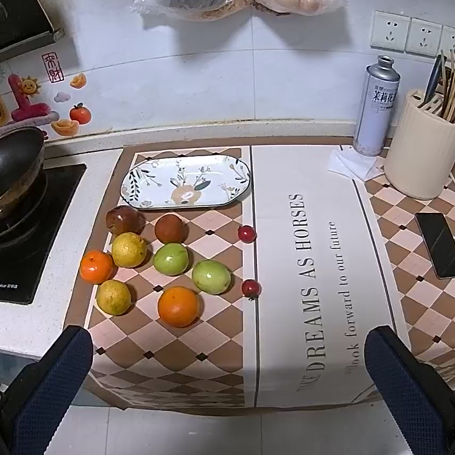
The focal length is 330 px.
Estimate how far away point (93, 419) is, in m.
1.083
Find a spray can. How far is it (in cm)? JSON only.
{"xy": [382, 80], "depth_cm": 58.6}
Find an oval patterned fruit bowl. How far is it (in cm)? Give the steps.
Position in the image: (217, 179)
Edges: (122, 185), (250, 179)
Size in the image = √((250 − 122)² + (185 − 179)²) = 128 px
Actual size ≈ 28.0 cm
Distance = focal length × actual size / size in the image = 330 × 28.0 / 128 = 72.2 cm
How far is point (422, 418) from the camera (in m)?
0.066
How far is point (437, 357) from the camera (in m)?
0.464
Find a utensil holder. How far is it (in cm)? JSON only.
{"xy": [426, 145], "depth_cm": 54.7}
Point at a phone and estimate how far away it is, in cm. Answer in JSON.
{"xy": [438, 236], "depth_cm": 56.6}
